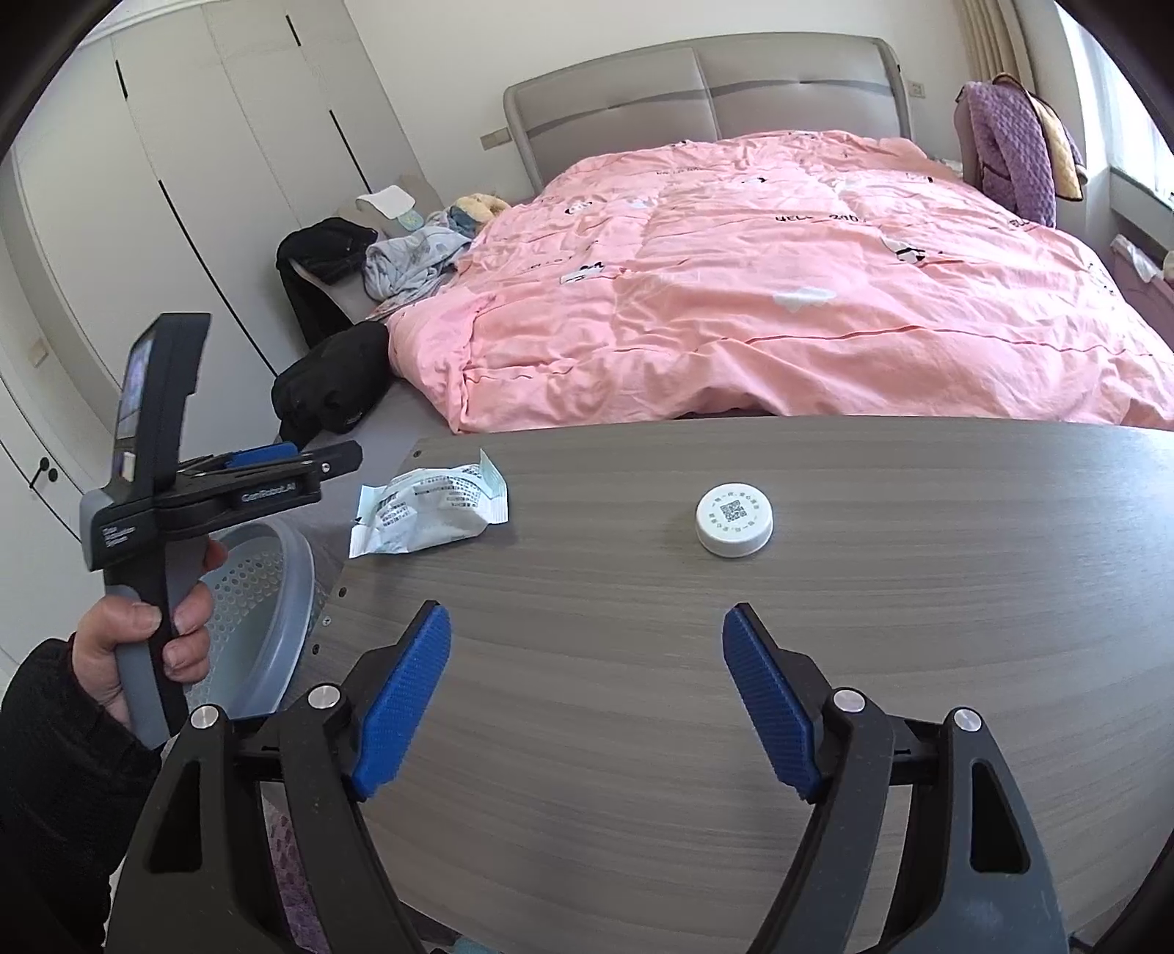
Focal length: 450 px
Question: How wide is the white round cap where the fingers would close on it?
(1) 3.1 inches
(2) 1.5 inches
Answer: (2)

Question: What's the range from the camera to the pink quilt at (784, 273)?
(1) 20.8 inches
(2) 10.9 inches
Answer: (1)

